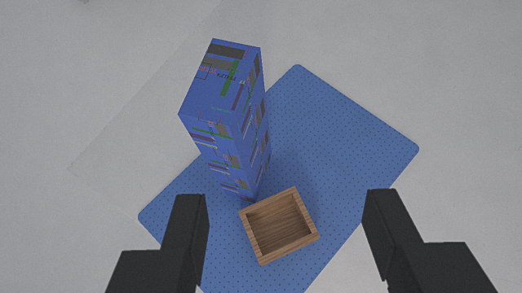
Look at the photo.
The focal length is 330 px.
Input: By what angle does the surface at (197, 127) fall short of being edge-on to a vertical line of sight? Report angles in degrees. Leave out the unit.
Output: 0
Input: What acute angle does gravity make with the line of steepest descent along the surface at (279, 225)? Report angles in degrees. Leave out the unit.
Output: 90
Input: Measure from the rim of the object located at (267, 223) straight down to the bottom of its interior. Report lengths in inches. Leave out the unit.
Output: 1
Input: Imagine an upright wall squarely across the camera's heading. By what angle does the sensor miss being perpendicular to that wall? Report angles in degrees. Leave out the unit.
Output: 24
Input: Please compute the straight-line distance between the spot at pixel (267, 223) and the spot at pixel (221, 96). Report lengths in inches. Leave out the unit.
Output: 10
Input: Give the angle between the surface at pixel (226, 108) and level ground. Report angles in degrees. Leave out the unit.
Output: 0
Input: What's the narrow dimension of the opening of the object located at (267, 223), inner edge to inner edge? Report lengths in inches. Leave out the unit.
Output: 2
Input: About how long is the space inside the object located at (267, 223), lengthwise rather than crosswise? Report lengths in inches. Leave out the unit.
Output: 3
